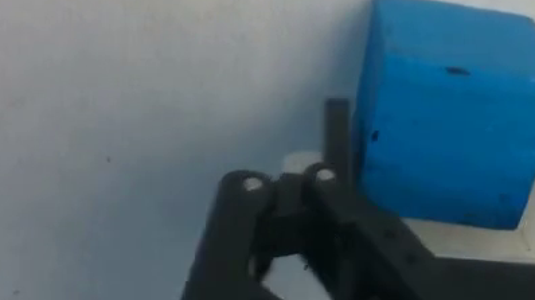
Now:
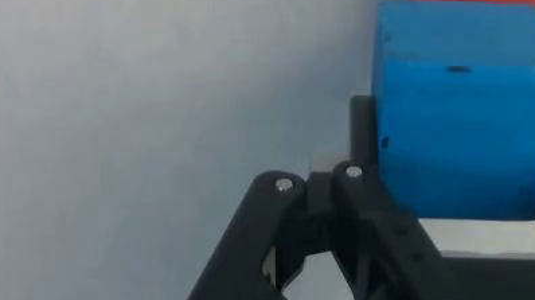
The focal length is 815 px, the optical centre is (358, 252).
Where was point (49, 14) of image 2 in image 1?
out of view
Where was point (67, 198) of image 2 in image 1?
out of view
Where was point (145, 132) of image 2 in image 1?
out of view
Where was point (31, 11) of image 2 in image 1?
out of view
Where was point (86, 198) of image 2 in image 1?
out of view
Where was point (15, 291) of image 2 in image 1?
out of view
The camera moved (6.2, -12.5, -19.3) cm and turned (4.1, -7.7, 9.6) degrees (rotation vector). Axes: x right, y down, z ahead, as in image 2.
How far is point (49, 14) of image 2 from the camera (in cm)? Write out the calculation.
Match in image 1: out of view, so can't triangulate
Depth ~ 35.0 cm
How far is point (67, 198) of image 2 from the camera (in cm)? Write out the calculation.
Match in image 1: out of view, so can't triangulate
Depth ~ 39.7 cm
